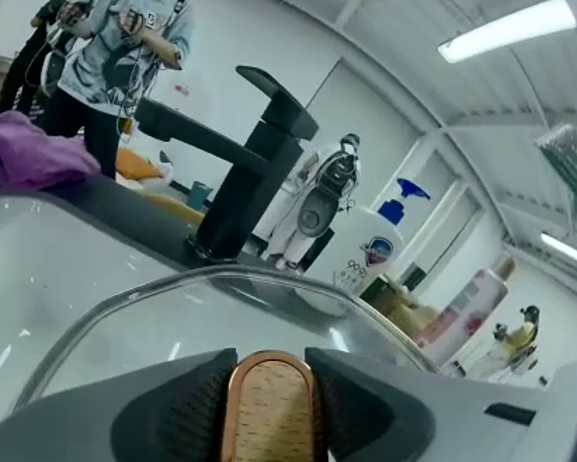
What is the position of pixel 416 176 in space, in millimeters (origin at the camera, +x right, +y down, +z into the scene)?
(1857, -808, 2847)

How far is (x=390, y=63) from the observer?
215.1 centimetres

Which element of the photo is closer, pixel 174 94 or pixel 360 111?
pixel 174 94

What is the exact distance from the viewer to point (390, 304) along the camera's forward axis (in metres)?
2.537

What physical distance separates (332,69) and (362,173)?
4.663ft

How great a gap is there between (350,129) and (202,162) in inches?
76.75

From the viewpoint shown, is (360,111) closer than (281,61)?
No

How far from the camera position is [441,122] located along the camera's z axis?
2446mm

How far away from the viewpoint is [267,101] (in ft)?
7.711

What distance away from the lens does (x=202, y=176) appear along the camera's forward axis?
8.215ft

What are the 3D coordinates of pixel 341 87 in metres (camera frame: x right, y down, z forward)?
(0.715, -1.859, 2.476)

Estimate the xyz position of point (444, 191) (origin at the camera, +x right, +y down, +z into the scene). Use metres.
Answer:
(2.530, -0.663, 3.066)

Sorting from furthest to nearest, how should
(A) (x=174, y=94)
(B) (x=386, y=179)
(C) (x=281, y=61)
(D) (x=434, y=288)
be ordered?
(D) (x=434, y=288), (B) (x=386, y=179), (C) (x=281, y=61), (A) (x=174, y=94)

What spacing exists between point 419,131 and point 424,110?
1.046 feet

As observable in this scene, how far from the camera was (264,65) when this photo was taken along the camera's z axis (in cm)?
219.1

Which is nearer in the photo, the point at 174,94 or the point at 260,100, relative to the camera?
the point at 174,94

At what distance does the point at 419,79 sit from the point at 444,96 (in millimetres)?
383

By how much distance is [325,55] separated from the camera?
7.360ft

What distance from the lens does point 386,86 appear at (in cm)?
242.9

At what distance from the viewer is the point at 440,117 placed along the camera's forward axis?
2.402 m

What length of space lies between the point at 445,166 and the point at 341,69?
83.65 inches

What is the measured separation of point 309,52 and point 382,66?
3.125 feet

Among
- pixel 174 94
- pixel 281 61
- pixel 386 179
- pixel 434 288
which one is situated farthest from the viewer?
pixel 434 288
